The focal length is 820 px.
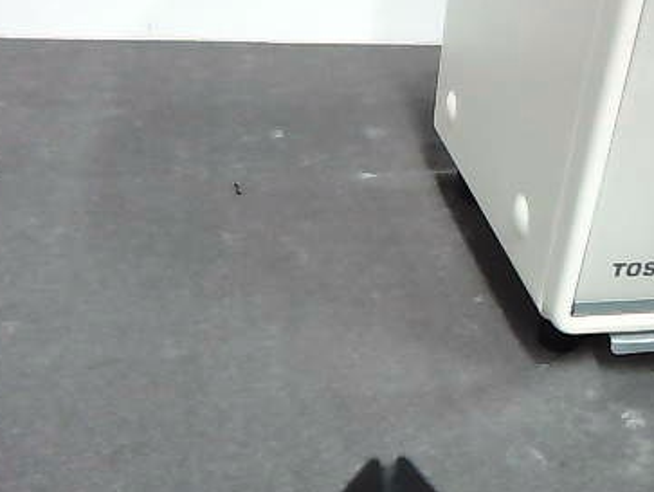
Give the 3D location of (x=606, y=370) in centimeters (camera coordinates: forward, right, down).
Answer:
(33.6, 11.8, 5.2)

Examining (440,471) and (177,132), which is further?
(177,132)

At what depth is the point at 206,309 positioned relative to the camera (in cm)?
36.9

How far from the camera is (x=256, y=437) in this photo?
0.982 ft

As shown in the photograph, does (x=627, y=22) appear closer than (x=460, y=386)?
Yes

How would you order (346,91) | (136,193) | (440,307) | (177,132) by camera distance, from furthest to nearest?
1. (346,91)
2. (177,132)
3. (136,193)
4. (440,307)

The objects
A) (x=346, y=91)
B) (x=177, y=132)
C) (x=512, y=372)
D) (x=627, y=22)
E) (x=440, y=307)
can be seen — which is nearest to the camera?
(x=627, y=22)

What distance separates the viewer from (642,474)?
285 mm

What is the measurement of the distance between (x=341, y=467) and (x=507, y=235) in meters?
0.132

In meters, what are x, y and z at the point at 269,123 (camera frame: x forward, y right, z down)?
(0.560, -0.038, -0.082)

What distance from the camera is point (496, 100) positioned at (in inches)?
14.50

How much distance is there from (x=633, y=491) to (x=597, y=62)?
14.9 cm

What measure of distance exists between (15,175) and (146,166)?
0.071 m

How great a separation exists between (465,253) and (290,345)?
0.387 ft

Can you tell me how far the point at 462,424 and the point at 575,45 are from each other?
144 millimetres

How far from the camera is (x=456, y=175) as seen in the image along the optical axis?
0.498 m

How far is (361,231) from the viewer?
436 millimetres

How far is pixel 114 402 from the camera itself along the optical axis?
0.315m

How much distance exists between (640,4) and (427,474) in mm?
170

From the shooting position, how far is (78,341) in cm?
34.7

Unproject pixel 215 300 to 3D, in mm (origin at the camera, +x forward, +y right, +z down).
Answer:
(376, -51, 25)

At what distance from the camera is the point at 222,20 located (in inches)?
27.83

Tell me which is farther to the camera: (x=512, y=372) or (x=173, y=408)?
(x=512, y=372)
